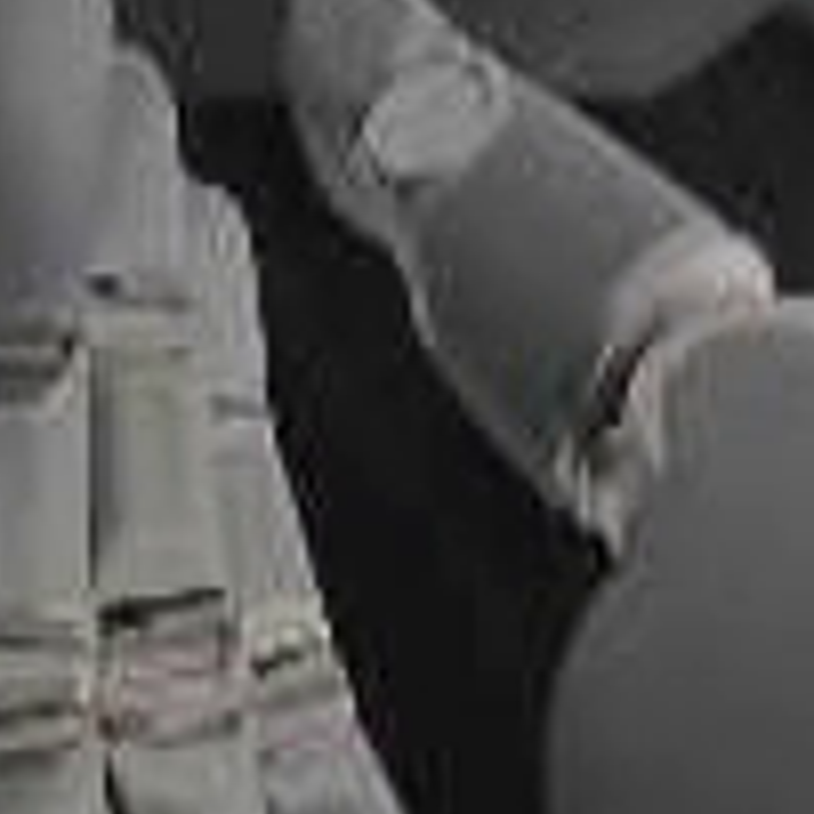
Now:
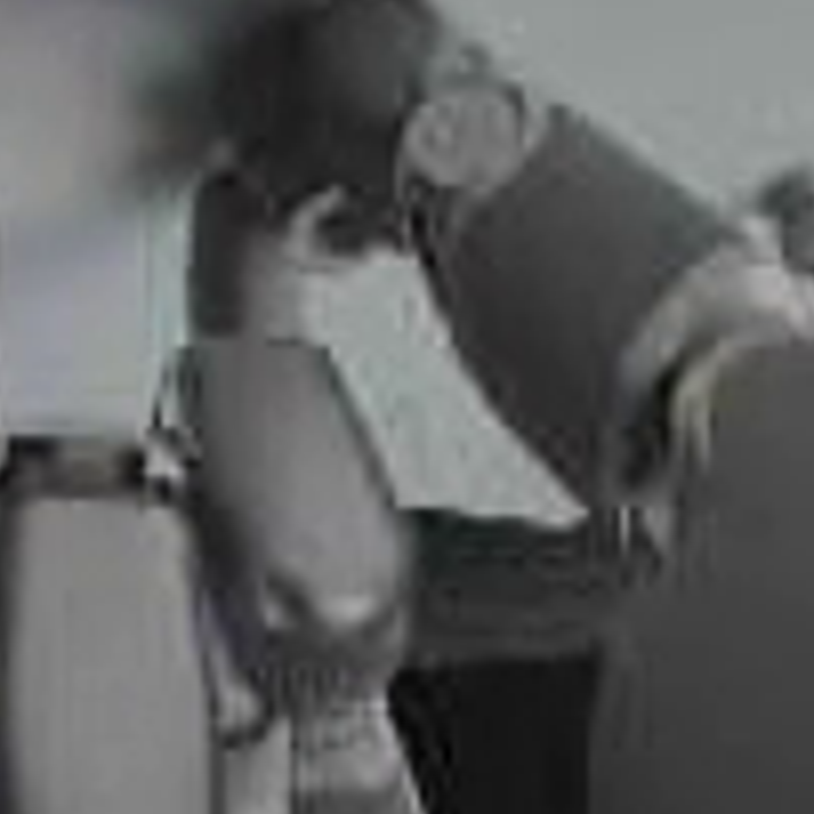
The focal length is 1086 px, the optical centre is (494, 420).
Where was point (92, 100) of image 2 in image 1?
out of view
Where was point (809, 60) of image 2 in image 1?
out of view
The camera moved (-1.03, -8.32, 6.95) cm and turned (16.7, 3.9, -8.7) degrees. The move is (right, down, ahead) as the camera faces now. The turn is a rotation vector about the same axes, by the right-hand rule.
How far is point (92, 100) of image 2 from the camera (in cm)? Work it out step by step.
In image 1: out of view, so can't triangulate
Depth by eye ≈ 12.6 cm
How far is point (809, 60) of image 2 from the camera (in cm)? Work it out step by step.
In image 1: out of view, so can't triangulate
Depth by eye ≈ 17.6 cm
